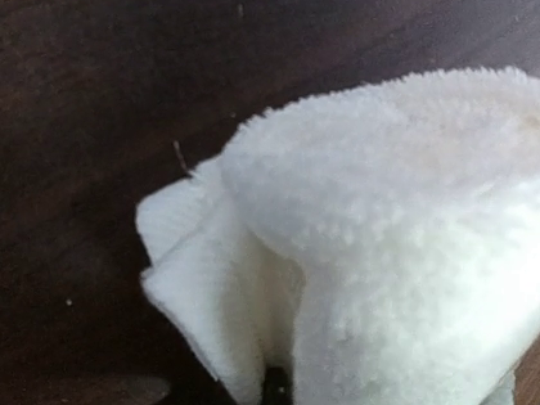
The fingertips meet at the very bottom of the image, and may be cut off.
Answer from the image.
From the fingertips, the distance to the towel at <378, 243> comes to 61 mm.
